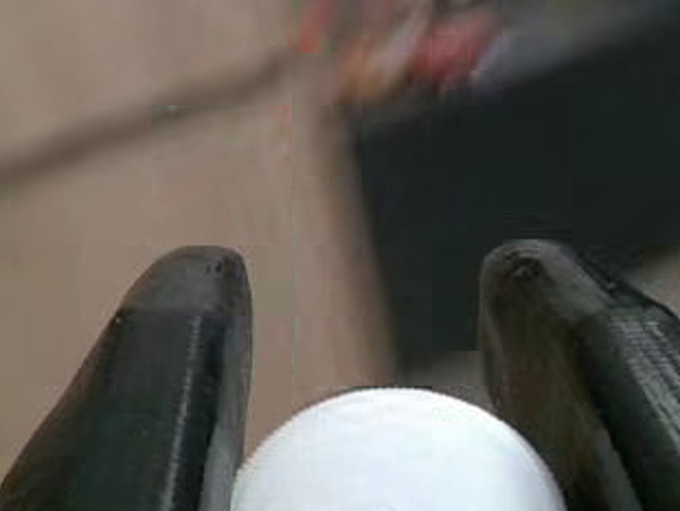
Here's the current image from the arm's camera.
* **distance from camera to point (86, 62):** 24.6 in.
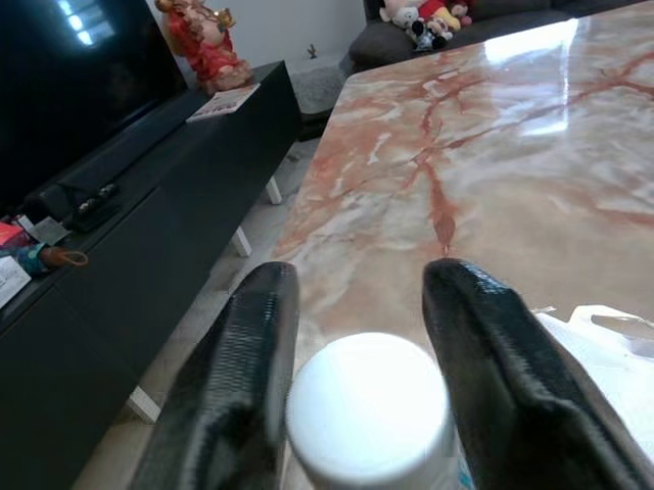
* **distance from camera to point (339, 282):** 12.2 in.
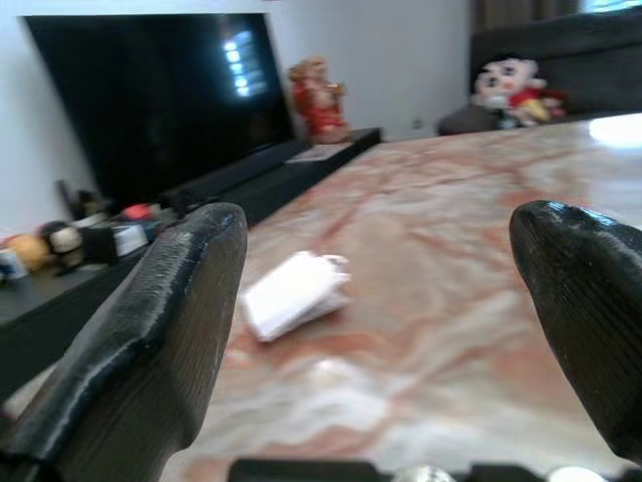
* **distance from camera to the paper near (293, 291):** 14.5 in.
